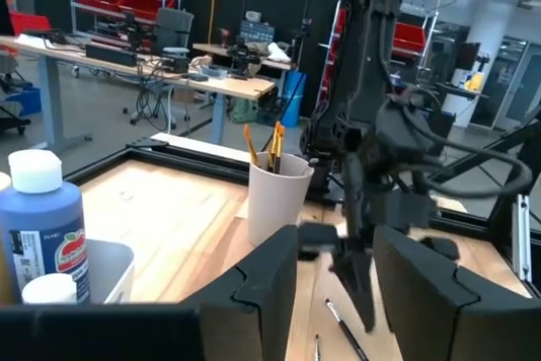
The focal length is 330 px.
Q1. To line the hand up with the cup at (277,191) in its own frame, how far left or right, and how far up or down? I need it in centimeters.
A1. 4.9 cm to the left, then 9.1 cm down

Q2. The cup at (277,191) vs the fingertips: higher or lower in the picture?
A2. higher

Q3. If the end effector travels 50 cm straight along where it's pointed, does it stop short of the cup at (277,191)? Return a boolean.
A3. false

